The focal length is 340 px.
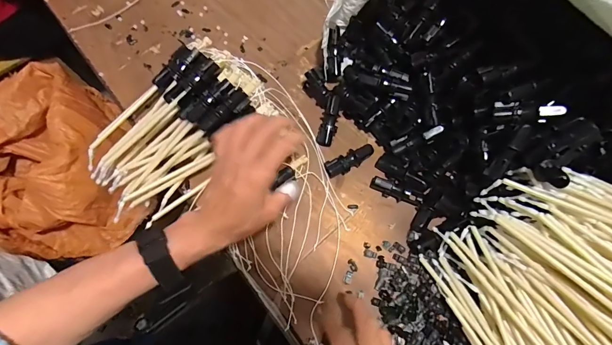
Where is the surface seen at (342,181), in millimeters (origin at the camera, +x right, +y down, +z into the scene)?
(48, 12, 450)

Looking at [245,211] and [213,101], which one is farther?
[213,101]

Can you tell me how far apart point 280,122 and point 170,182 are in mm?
172

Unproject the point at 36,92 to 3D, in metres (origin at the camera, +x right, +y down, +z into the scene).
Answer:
(-0.547, -0.163, 0.685)

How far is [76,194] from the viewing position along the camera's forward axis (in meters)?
0.601

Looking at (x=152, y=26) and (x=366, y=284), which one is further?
(x=152, y=26)

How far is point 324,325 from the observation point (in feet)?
1.250

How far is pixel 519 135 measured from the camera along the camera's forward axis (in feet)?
1.181

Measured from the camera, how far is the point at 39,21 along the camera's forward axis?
2.166ft

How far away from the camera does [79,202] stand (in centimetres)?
60.8

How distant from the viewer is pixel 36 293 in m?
0.272

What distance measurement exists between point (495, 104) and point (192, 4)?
0.463 m

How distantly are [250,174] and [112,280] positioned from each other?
0.149 metres

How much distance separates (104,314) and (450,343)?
1.152 ft

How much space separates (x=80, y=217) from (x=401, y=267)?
1.881ft

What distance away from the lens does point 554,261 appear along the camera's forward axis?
343 millimetres

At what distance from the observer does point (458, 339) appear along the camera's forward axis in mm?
375

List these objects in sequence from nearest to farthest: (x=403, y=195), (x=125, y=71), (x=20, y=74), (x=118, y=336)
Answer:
(x=403, y=195), (x=125, y=71), (x=118, y=336), (x=20, y=74)

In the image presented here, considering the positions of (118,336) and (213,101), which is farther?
(118,336)

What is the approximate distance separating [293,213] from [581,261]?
30.4 cm

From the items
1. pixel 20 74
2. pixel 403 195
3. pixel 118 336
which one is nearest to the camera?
pixel 403 195

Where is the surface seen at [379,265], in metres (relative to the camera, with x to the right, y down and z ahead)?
(0.089, 0.113, 0.410)

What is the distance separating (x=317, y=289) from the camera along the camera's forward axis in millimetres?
397
